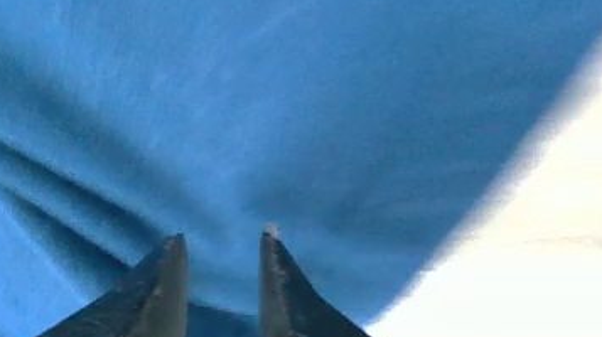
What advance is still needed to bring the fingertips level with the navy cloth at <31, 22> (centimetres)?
About 4.4 cm.

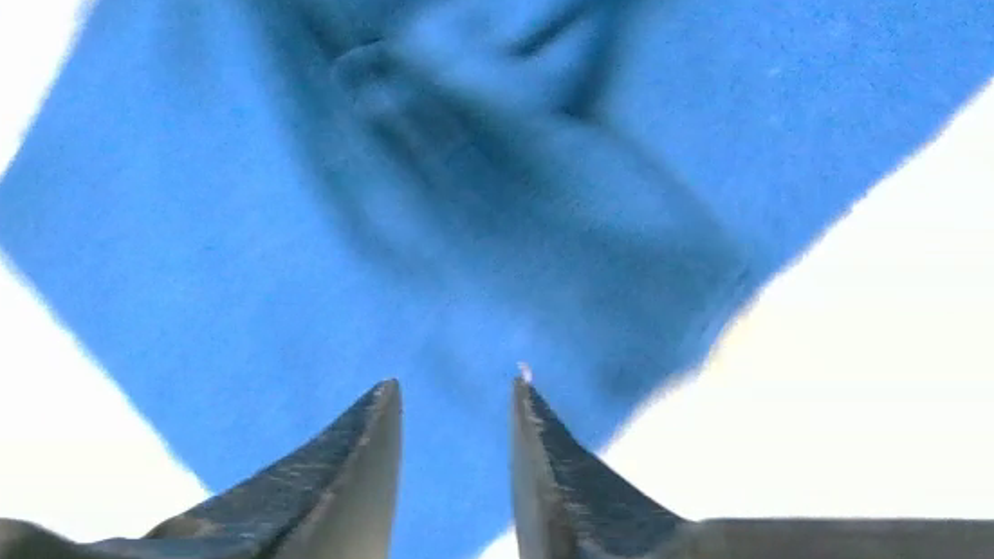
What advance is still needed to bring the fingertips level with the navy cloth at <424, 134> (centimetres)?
About 7.9 cm.

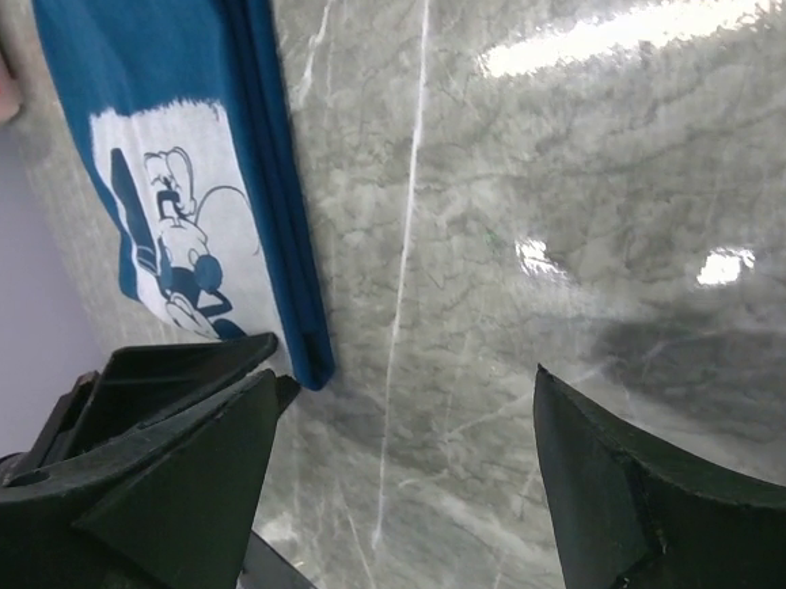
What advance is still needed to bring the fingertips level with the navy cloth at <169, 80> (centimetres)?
About 15.4 cm.

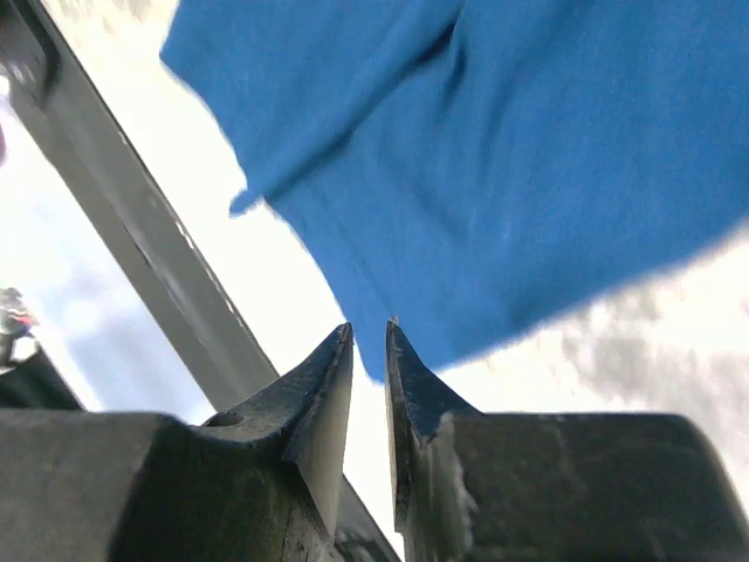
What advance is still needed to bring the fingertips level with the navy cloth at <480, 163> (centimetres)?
About 5.7 cm.

